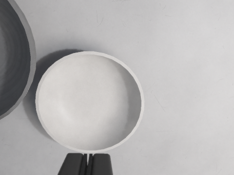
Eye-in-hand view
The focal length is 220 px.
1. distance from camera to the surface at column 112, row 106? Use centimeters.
24.7 centimeters
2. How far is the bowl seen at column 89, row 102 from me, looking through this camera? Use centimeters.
24.5 centimeters
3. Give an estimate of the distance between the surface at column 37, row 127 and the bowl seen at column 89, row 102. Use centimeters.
7.1 centimeters
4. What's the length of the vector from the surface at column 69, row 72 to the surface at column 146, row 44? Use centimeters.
8.8 centimeters
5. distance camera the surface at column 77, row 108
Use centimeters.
24.6 centimeters
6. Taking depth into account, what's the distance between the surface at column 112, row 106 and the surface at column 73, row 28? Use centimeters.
9.5 centimeters
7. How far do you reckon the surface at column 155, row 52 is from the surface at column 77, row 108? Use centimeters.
10.6 centimeters
